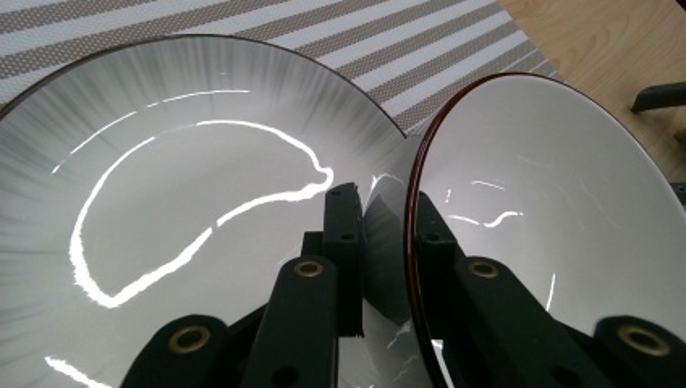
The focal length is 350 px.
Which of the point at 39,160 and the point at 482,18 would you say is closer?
the point at 39,160

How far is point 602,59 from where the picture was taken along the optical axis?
34.0cm

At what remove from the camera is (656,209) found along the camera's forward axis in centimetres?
11.6

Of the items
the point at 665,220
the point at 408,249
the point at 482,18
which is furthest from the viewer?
the point at 482,18

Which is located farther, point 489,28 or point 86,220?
point 489,28

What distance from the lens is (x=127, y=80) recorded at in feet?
0.47

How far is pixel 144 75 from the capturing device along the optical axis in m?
0.15

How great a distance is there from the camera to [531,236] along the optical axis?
0.16 metres

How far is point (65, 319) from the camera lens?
0.407 feet

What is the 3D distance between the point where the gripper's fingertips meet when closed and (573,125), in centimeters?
7.5

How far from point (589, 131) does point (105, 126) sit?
0.18m

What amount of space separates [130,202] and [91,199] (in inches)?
0.53

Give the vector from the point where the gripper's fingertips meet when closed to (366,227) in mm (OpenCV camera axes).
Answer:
(-4, 2, -18)

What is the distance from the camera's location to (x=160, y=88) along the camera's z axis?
155 mm

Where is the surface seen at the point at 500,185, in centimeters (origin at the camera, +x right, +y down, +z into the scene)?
(7.2, -0.4, 15.7)

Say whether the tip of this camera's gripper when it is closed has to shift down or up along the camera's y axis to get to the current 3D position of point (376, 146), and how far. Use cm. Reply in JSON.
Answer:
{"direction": "up", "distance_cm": 3.1}

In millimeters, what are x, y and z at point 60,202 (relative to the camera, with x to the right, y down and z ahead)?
(-107, 4, 132)

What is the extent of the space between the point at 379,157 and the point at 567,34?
0.930 feet

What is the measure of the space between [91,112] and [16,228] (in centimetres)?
5.0

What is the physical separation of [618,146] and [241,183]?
149 mm

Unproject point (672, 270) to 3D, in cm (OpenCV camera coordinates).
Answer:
(10.6, 2.5, 11.1)

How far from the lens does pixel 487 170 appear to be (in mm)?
151

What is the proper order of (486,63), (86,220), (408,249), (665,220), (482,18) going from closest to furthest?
(408,249) < (665,220) < (86,220) < (486,63) < (482,18)

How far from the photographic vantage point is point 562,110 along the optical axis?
11.3cm

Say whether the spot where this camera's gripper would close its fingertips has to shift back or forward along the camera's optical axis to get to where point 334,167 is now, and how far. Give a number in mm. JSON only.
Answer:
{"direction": "forward", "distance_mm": 68}

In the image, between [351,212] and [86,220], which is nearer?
[351,212]
